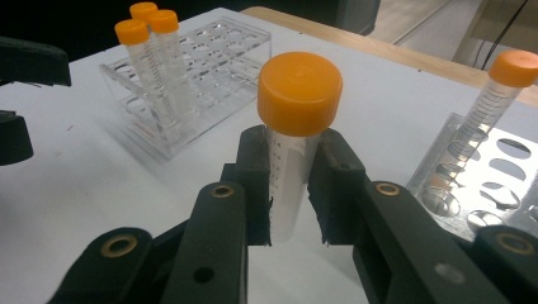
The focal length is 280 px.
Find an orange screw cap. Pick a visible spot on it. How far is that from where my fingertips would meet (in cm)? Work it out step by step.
Where the fingertips would meet: at (290, 168), depth ~ 11.2 cm
Orange screw cap: at (131, 28), depth ~ 19.0 cm
Forward = object depth - fingertip depth = 19.0 - 11.2 = 7.8 cm
Right of the fingertips ~ -10.4 cm
Down from the fingertips ~ -9.2 cm
Straight-line distance = sqrt(forward**2 + right**2 + down**2) = sqrt(7.8**2 + (-10.4)**2 + (-9.2)**2) = 15.9 cm
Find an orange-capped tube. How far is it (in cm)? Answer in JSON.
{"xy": [300, 82], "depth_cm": 6.7}
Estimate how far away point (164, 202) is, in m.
0.235
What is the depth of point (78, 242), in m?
0.210
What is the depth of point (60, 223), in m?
0.221
